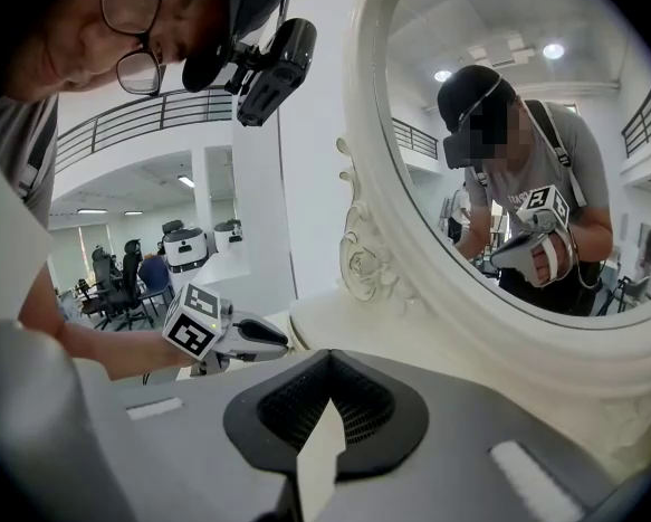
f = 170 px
- How much deeper does the surface at (202, 241) sit in the image than the surface at (370, 187)?
- 1.79 m
- I'd like the distance from the camera to the surface at (181, 273).
- 1.84 m
- Which is at less depth: the surface at (189, 152) or the surface at (197, 370)?
- the surface at (197, 370)
